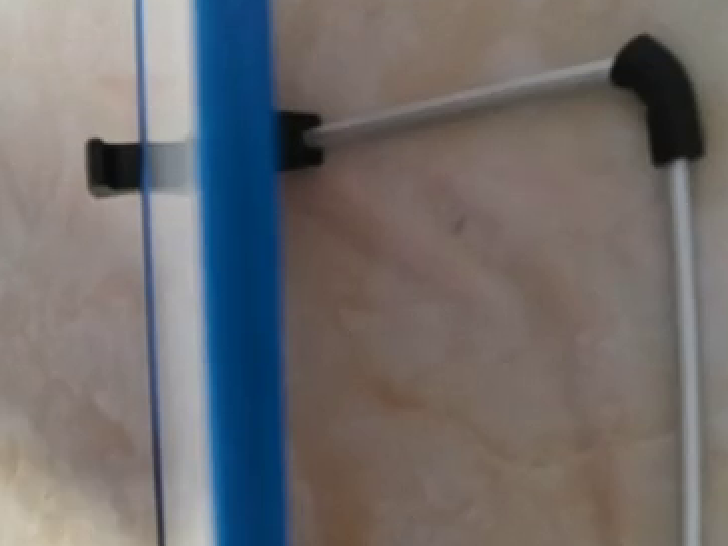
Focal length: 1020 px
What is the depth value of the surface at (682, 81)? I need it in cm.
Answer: 19.7 cm
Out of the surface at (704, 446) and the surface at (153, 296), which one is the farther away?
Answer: the surface at (153, 296)
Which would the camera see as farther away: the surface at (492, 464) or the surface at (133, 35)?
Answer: the surface at (133, 35)
